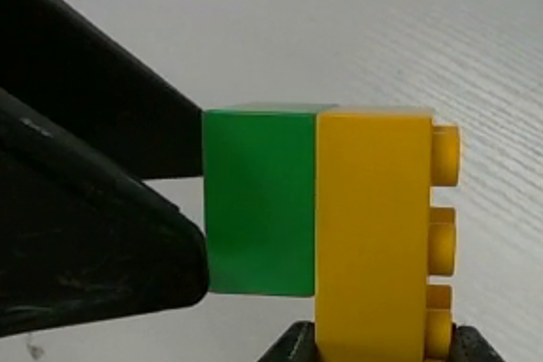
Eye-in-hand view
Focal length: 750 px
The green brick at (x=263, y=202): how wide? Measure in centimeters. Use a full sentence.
Side to side, the width of the green brick at (x=263, y=202) is about 1.9cm.
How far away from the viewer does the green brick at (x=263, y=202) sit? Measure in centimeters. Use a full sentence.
Measured from the camera, the green brick at (x=263, y=202) is 12.5cm away.
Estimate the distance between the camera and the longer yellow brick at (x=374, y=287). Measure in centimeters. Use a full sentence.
The estimated depth of the longer yellow brick at (x=374, y=287) from the camera is 12.5cm.
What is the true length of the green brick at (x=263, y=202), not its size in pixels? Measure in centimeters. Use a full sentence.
Physically, the green brick at (x=263, y=202) is about 3.1cm in length.
